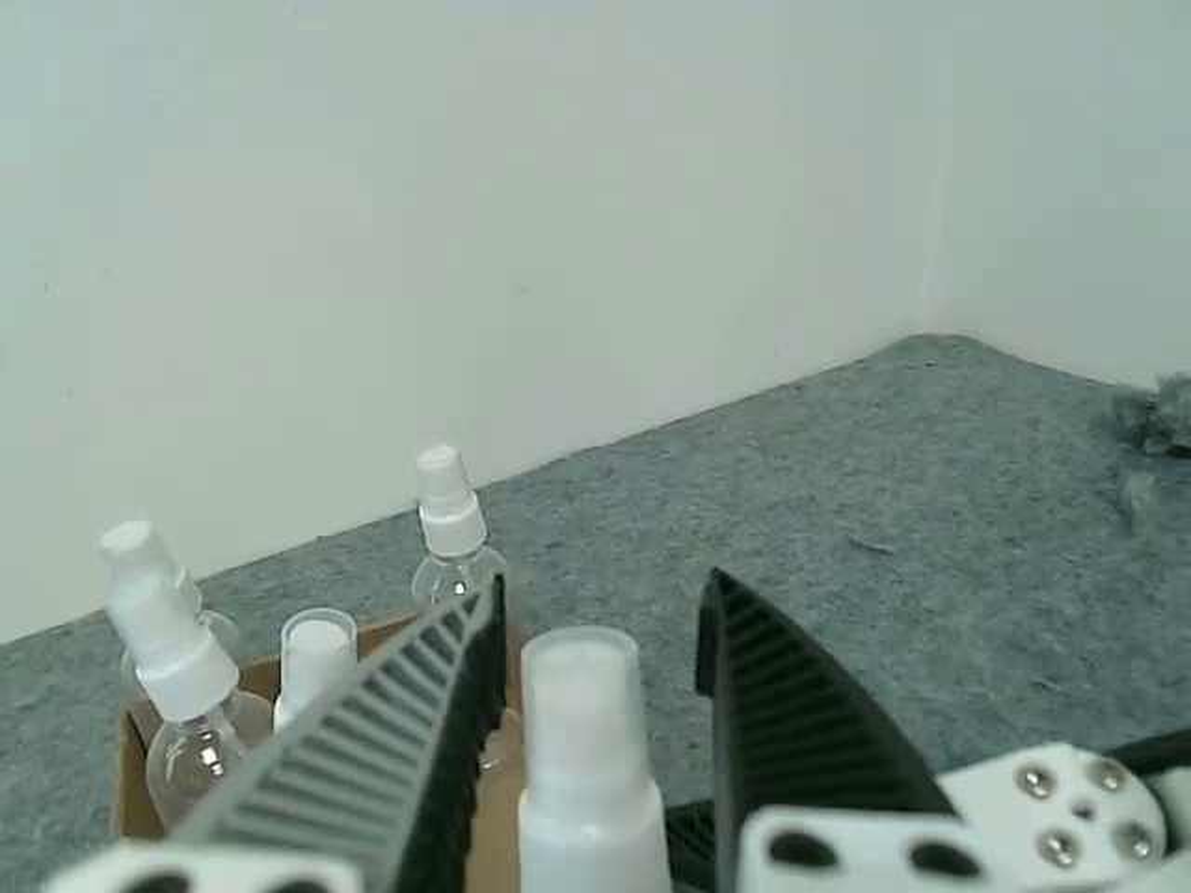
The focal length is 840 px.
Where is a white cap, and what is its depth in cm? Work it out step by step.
Location: (453, 525)
Edges: (419, 509), (475, 493)
Apparent span = √((475 − 419)² + (509 − 493)²) = 58 px
Real span ≈ 2.0 cm
Depth = focal length × real span ÷ apparent span = 840 × 2.0 ÷ 58 = 29.0 cm
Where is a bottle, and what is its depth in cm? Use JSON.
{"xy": [213, 720], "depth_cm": 26.6}
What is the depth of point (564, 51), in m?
0.480
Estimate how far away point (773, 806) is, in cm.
7.4
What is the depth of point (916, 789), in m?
0.075
